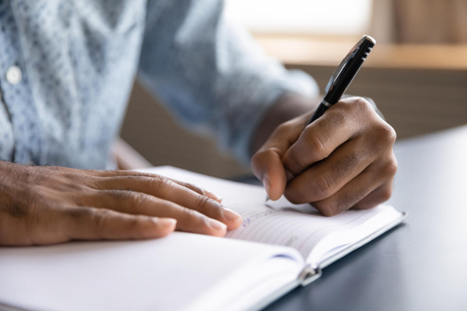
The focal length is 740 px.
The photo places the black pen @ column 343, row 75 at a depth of 466 mm.
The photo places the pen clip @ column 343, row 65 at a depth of 467 mm.
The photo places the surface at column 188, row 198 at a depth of 416 mm.
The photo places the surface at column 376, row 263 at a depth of 398 mm.
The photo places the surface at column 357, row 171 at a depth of 452 mm.
